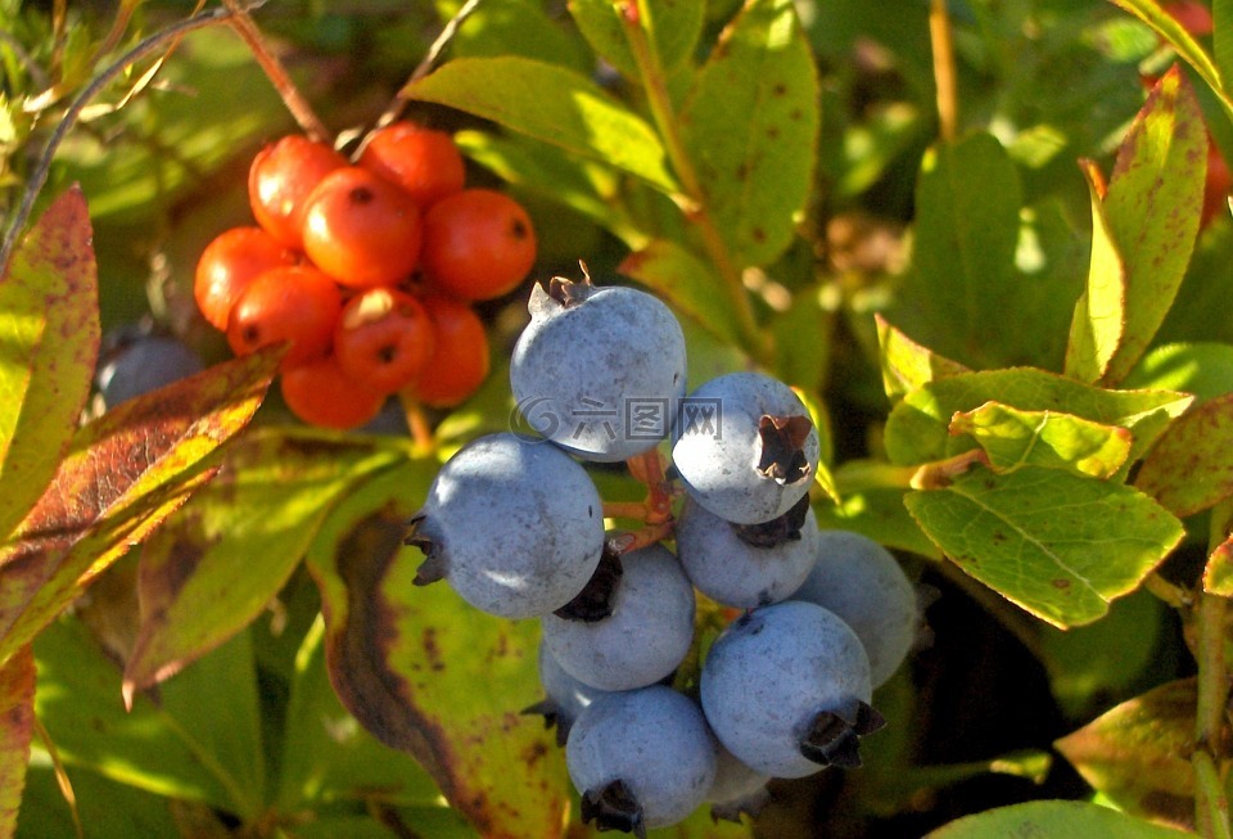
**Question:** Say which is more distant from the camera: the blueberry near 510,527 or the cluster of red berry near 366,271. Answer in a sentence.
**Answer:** I'd go with the cluster of red berry.

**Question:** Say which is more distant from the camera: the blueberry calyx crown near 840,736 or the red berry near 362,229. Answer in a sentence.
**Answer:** I'd go with the red berry.

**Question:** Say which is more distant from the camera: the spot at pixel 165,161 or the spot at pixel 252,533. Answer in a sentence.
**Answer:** I'd go with the spot at pixel 165,161.

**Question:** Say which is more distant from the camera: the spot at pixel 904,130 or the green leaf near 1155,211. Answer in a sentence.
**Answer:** I'd go with the spot at pixel 904,130.

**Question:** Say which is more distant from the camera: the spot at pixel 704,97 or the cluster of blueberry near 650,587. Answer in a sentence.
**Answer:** I'd go with the spot at pixel 704,97.

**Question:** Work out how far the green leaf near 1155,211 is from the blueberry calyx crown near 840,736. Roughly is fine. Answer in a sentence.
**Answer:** It comes to 3 centimetres.

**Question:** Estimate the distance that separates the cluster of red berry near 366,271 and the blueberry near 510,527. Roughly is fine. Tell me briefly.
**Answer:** 3 centimetres

